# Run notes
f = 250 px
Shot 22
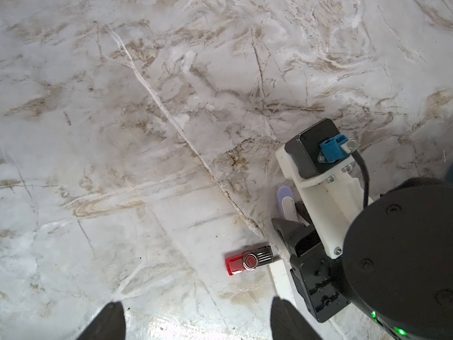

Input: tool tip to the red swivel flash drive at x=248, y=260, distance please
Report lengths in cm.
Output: 19.7
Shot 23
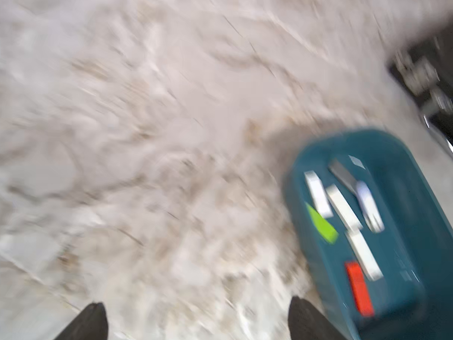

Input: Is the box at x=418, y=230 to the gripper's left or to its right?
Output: right
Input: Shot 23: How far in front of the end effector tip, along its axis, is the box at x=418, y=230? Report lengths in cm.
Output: 18.3
